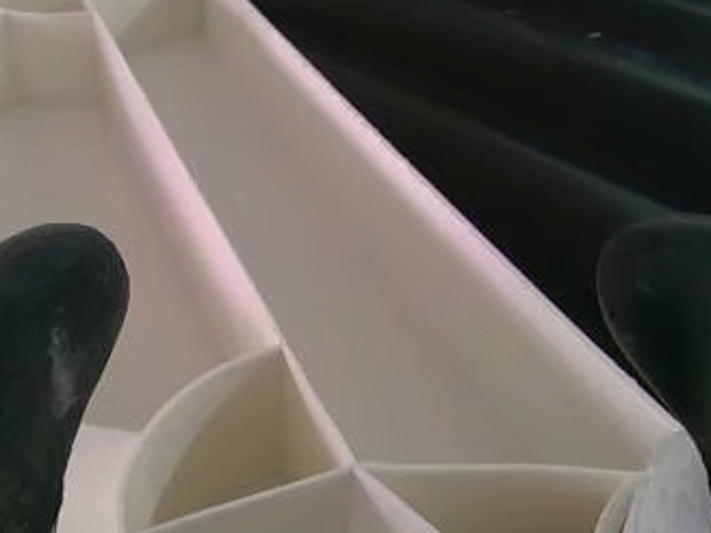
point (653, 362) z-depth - 9 centimetres.
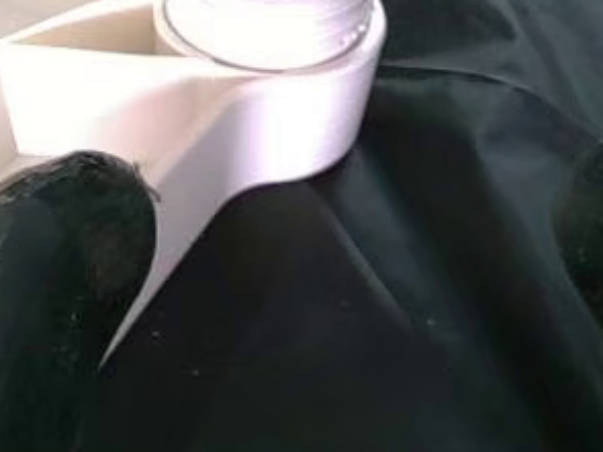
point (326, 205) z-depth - 20 centimetres.
